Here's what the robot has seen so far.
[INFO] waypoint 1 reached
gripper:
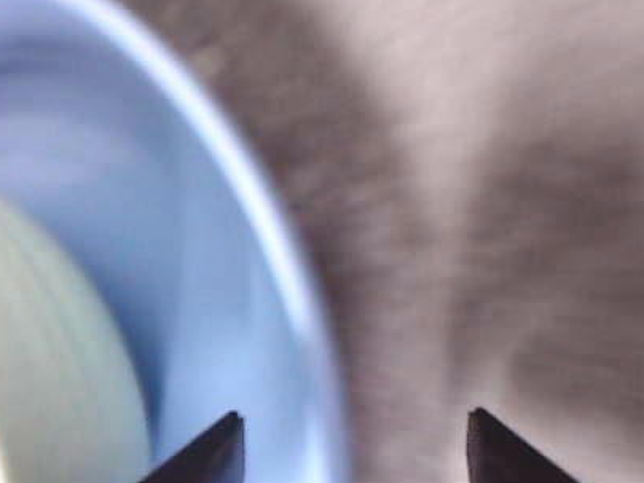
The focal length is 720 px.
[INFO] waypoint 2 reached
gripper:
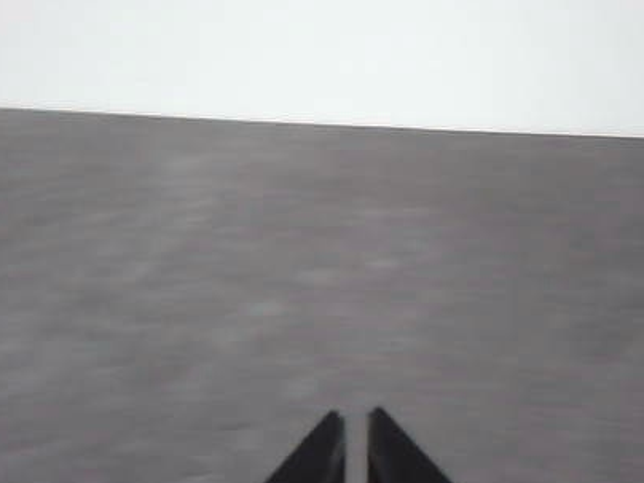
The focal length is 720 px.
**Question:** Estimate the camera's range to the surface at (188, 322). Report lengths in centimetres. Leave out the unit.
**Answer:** 44.6

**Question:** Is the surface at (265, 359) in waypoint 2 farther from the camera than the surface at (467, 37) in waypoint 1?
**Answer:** yes

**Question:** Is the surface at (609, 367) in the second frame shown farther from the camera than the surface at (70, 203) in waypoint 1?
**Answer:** yes

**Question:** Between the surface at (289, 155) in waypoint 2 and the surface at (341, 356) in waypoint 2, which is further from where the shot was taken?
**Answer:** surface at (289, 155) in waypoint 2

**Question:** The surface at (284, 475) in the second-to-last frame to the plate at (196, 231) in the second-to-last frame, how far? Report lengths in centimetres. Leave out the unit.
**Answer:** 5.9

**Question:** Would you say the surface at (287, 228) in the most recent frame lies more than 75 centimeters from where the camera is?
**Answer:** no

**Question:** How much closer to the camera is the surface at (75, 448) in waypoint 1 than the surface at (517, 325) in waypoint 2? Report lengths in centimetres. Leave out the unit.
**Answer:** 30.7

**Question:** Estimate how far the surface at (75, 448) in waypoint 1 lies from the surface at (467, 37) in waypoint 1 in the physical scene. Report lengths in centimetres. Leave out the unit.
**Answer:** 10.7

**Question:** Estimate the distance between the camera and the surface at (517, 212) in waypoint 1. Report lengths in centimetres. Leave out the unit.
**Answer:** 13.9

